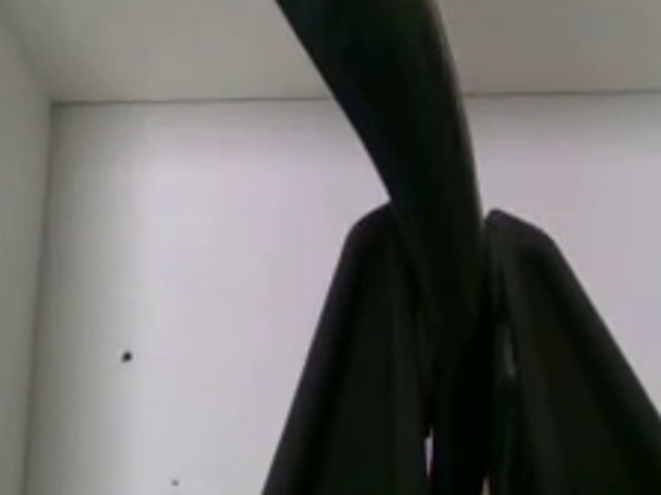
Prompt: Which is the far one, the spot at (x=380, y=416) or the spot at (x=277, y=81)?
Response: The spot at (x=277, y=81)

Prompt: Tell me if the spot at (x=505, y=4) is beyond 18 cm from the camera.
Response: Yes

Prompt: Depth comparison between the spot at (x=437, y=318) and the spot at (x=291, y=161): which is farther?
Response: The spot at (x=291, y=161)

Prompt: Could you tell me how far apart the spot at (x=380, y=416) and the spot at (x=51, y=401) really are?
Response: 21.3 cm

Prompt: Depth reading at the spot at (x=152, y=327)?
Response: 28.8 cm

